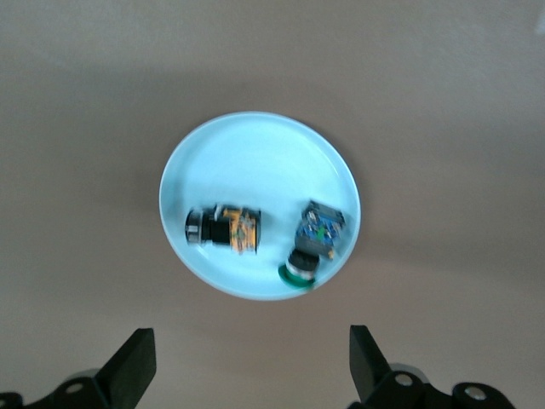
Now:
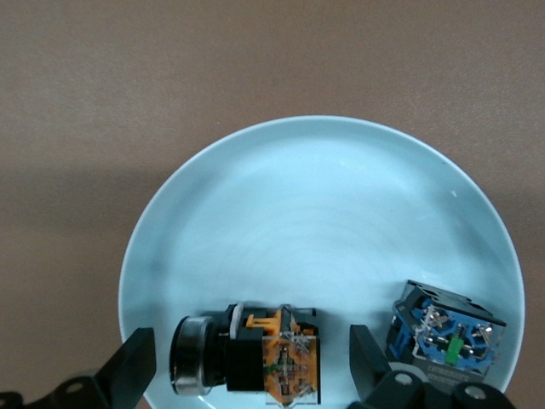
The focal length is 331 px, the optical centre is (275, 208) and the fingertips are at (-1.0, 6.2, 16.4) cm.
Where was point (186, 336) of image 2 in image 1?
[192, 218]
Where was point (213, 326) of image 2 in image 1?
[206, 215]
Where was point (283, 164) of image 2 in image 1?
[249, 133]
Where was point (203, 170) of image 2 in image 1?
[205, 133]
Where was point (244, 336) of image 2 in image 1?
[221, 220]
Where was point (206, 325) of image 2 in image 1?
[203, 214]
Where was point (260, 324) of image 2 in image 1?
[230, 214]
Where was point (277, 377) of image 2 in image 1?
[236, 240]
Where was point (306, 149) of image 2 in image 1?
[261, 126]
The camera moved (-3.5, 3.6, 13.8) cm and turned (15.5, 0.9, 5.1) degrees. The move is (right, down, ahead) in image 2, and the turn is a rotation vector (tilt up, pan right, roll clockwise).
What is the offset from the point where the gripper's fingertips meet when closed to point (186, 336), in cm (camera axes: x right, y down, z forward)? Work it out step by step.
Match in image 1: (192, 218)
Lens distortion: small, but there's too little parallax to triangulate reliably
Depth by eye: about 14.6 cm
Right of the camera = (x - centre x) * depth / focal length = (186 - 275) * 14.6 / 331 = -3.9 cm
Down from the camera = (y - centre y) * depth / focal length = (336 - 208) * 14.6 / 331 = 5.6 cm
From the fingertips = (right, down, depth) - fingertips = (-3.9, 5.6, 14.6) - (-1.0, 6.2, 16.4) = (-2.9, -0.6, -1.8) cm
Between the fingers? maybe
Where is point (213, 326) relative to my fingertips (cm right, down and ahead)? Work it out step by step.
Match in image 1: (206, 215)
Lens distortion: small, but there's too little parallax to triangulate reliably
Depth by eye: about 15.2 cm
Right of the camera = (x - centre x) * depth / focal length = (213 - 275) * 15.2 / 331 = -2.8 cm
Down from the camera = (y - centre y) * depth / focal length = (326 - 208) * 15.2 / 331 = 5.4 cm
From the fingertips = (right, down, depth) - fingertips = (-2.8, 5.4, 15.2) - (-1.0, 6.2, 16.4) = (-1.8, -0.8, -1.2) cm
Between the fingers? yes
